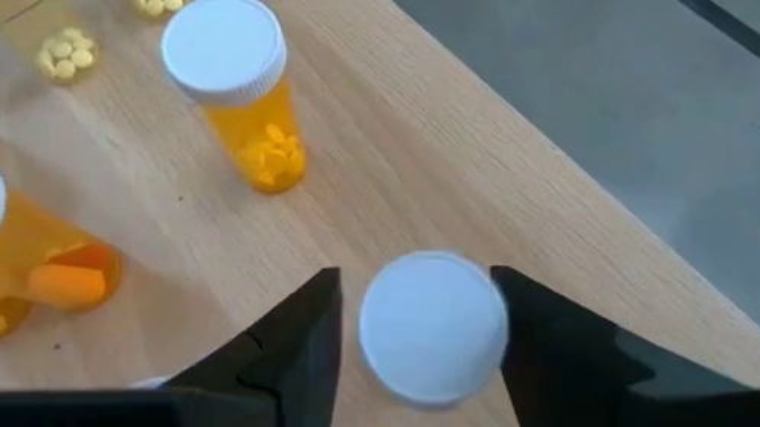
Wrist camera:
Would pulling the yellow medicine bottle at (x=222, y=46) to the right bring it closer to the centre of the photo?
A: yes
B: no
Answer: A: yes
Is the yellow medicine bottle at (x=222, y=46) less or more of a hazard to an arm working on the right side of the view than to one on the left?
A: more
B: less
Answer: B: less
